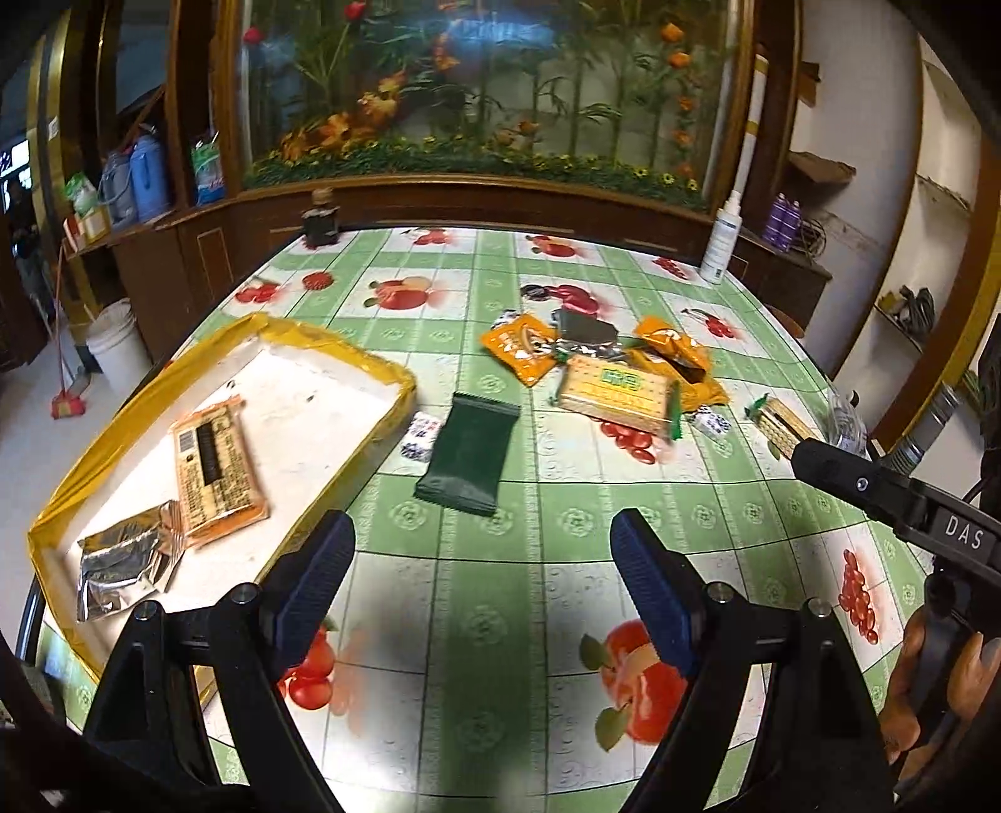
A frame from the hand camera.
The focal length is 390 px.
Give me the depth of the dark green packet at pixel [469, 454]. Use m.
It's about 0.256 m away.
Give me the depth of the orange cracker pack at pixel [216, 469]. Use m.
It's about 0.210 m away.
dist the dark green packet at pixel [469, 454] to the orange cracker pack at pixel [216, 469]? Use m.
Looks like 0.174 m.
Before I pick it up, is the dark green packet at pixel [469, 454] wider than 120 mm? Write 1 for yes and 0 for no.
0
